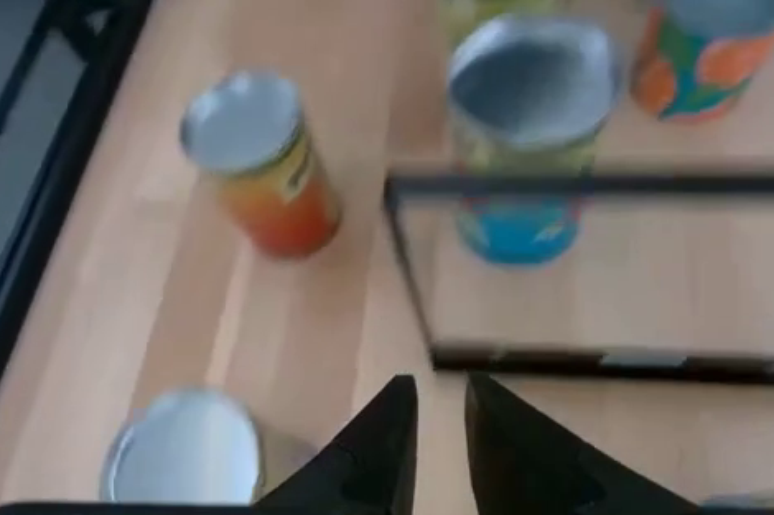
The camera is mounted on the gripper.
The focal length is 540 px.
### Would the orange-sided can at 242,132 make it through a 0.03 m-wide passage?
No

### Sanity check: how long is the orange-sided can at 242,132 really? Round it.
around 0.11 m

